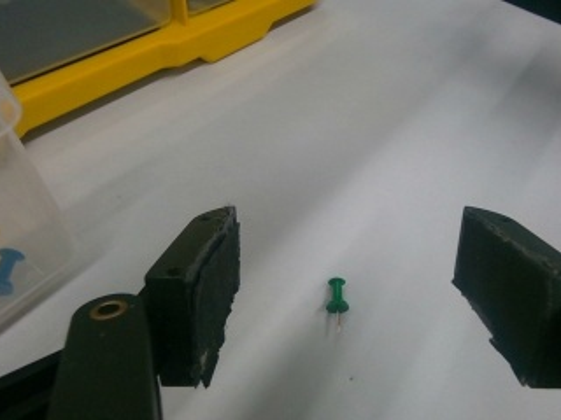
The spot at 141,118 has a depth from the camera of 21 centimeters.
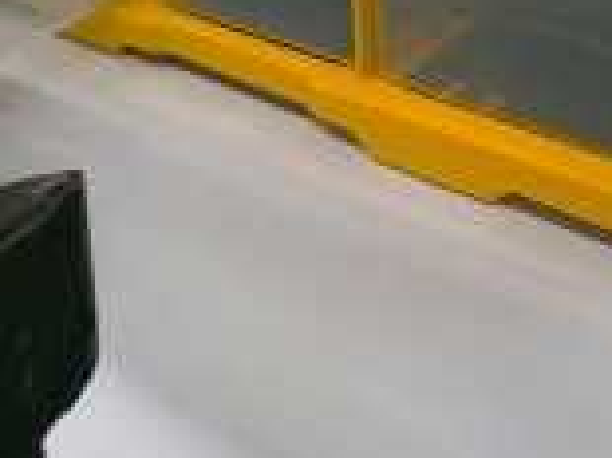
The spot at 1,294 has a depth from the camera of 8 centimeters.
